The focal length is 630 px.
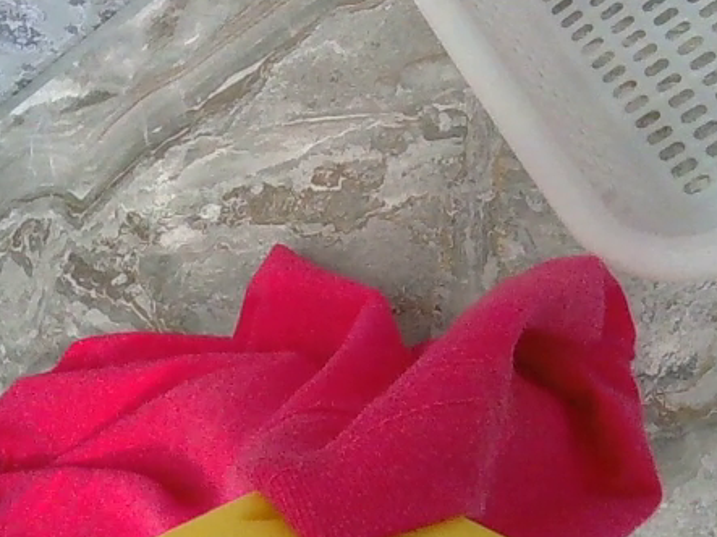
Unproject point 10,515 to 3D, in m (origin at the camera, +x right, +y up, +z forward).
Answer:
(-0.219, -0.156, 0.380)

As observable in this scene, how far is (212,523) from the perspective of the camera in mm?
75

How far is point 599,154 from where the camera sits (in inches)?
11.90

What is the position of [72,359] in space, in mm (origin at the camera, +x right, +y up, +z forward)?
(-201, -64, 428)

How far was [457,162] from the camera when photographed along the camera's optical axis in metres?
0.348

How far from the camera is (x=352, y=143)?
0.380m

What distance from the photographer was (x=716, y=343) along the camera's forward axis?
0.922 feet

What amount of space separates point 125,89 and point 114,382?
235 mm

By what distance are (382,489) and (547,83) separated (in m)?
0.276

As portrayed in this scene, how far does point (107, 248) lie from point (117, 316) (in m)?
0.054

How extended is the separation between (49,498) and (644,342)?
34.2 centimetres

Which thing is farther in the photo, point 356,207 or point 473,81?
point 356,207

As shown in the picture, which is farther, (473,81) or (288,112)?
(288,112)

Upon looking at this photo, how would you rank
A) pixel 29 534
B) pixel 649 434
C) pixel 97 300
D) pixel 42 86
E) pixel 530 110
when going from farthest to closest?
pixel 42 86, pixel 97 300, pixel 29 534, pixel 649 434, pixel 530 110

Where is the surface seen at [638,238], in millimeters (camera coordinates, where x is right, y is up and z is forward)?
(87, 9, 202)

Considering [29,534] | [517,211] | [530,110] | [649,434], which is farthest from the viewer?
[29,534]

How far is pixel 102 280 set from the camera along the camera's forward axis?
45.9cm

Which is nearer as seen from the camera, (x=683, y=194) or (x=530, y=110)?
(x=530, y=110)

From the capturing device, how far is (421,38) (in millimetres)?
368

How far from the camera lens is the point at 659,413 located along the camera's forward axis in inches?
11.28

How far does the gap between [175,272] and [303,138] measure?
12.8 cm

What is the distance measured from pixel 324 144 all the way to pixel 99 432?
0.734 ft

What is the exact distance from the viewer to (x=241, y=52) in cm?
43.0
